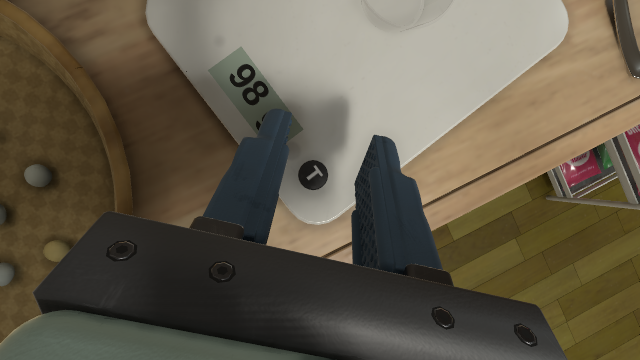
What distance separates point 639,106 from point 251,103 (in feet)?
0.91

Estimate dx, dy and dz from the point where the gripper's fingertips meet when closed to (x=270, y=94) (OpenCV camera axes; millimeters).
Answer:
(-32, -36, 41)

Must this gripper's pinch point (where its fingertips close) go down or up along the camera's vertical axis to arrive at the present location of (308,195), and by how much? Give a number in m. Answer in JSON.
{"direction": "down", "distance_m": 0.024}

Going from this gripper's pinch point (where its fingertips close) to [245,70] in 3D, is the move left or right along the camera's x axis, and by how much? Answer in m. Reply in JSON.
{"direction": "left", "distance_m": 0.046}

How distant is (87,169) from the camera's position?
19.9 cm

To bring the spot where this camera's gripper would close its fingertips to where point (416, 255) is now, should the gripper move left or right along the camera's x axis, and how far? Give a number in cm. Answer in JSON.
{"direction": "right", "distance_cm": 2.4}

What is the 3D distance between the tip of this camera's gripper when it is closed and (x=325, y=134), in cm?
4.7

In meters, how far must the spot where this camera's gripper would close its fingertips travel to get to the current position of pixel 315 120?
0.05

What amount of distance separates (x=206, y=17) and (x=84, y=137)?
0.10 m

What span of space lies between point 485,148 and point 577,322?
1.28 m

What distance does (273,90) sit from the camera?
0.19 m

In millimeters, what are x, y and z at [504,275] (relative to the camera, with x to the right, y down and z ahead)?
(609, 315, 1090)

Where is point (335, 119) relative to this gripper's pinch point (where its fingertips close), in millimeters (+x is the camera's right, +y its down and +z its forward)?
(7, -22, 46)

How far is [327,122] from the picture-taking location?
7.80 inches

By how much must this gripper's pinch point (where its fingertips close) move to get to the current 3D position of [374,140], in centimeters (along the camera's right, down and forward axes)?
(2.1, -0.3, -1.1)

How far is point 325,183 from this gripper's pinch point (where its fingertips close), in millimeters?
47

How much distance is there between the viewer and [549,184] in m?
1.10

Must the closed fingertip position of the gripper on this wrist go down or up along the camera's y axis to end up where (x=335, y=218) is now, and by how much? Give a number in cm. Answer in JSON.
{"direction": "down", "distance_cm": 3.8}

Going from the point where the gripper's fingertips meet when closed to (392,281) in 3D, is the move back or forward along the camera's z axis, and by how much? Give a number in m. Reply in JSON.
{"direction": "back", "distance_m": 0.084}

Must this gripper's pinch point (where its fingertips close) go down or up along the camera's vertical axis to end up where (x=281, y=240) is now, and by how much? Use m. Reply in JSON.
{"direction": "down", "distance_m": 0.054}
